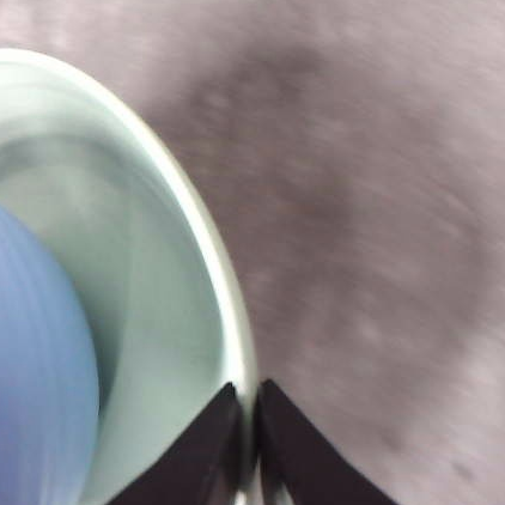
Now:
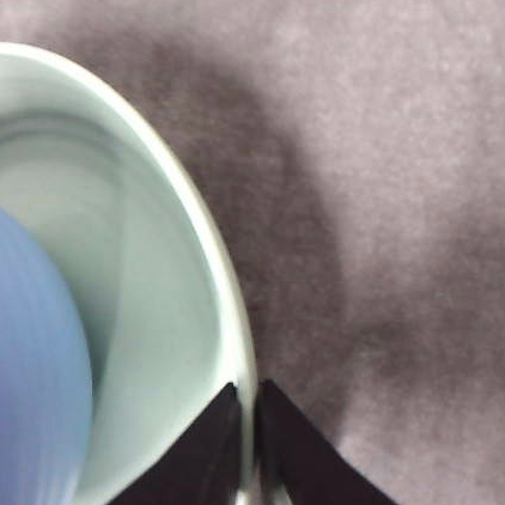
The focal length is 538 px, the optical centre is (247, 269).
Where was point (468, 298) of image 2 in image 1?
[309, 242]
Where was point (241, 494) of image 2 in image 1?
moved
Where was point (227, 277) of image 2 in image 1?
moved
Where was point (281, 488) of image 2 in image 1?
on the gripper
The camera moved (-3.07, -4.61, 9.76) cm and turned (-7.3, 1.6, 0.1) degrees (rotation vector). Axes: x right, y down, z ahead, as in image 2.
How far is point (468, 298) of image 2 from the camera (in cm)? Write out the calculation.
Same point in image 1: (309, 242)
Lens distortion: small
Without the rotation = (309, 242) rotated by (7.3, -1.6, -0.1) degrees = (294, 173)
Parallax in x = 294 - 468 = -174 px
Pixels from centre = 294 - 247 = 47 px
Depth = (focal length * move right - pixels from centre * move ahead) / parallax = (538 * (-3.07) - 47 * 9.76) / (-174) = (-1651.66 - 458.72) / (-174) = -2110.38 / (-174) = 12.1 cm
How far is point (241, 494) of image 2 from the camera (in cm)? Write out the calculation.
Same point in image 1: it moved, so can't triangulate
Estimated depth ≈ 10.8 cm
